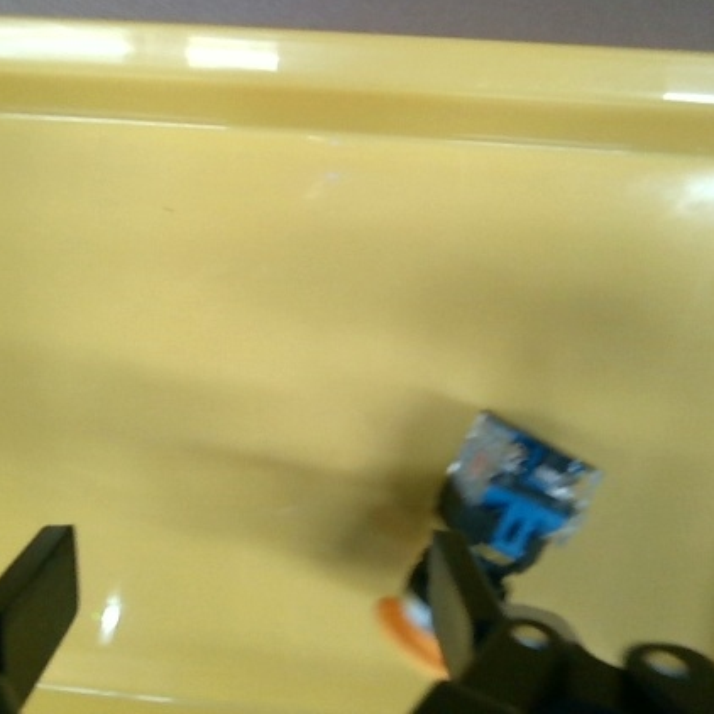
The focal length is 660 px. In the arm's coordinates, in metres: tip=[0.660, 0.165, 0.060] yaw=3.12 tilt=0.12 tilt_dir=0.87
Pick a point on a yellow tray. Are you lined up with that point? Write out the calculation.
Yellow tray: pixel (186, 291)
Going straight down, the gripper lands at: (282, 448)
Error right in the image ≈ -0.030 m
Error up in the image ≈ 0.053 m
Image right, in the arm's axes = (cos(yaw), sin(yaw)) = (cos(3.12), sin(3.12)) = (-1.000, 0.022)
Image up, in the arm's axes = (-sin(yaw), cos(yaw)) = (-0.022, -1.000)
Move = error right * image right + error up * image up = -0.030 * (-1.000, 0.022) + 0.053 * (-0.022, -1.000) = (0.029, -0.054) m
New position = tip + move = (0.660, 0.165) + (0.029, -0.054) = (0.689, 0.111) m
Distance to move = sqrt(0.029^2 + (-0.054)^2) = 0.061 m
Lined up (within 0.02 m)? 0.061 >= 0.02, so no
